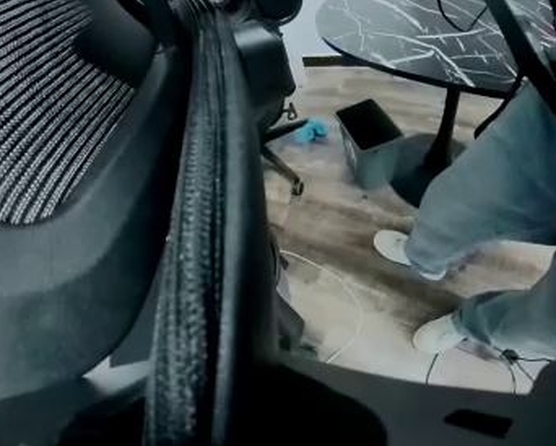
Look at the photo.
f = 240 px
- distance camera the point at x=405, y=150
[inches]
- 44.7 inches, roughly.
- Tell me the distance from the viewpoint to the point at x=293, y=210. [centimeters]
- Looks like 117.6 centimeters.
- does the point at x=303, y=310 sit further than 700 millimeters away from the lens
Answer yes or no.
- Yes.
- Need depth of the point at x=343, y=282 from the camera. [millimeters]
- It's 977 millimeters away.
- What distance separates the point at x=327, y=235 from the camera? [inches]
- The depth is 42.7 inches.
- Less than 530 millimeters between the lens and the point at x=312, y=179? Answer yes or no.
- No.
